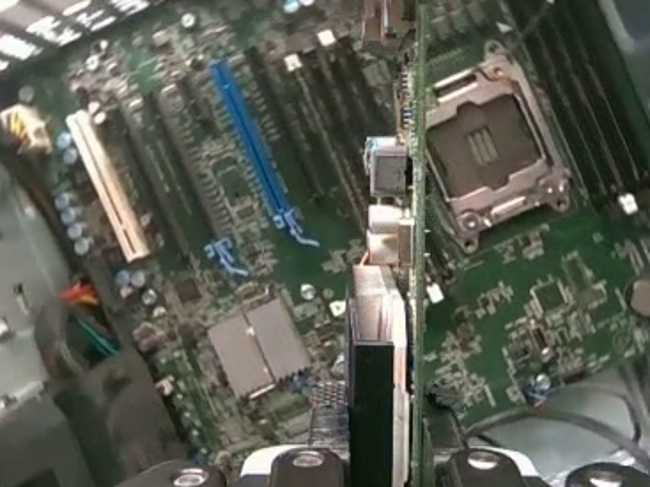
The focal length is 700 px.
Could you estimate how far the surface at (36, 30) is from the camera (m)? The z-distance from the camera to the surface at (36, 30) is 0.347 meters.
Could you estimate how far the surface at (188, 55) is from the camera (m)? The z-distance from the camera to the surface at (188, 55) is 0.385 meters.
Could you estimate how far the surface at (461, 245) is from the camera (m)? The z-distance from the camera to the surface at (461, 245) is 0.386 meters.
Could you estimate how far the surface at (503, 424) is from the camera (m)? The z-distance from the camera to the surface at (503, 424) is 0.393 meters.
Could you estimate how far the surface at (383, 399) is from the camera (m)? The z-distance from the camera to the surface at (383, 399) is 0.129 meters.
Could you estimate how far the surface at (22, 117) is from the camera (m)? The z-distance from the camera to the surface at (22, 117) is 0.369 meters.
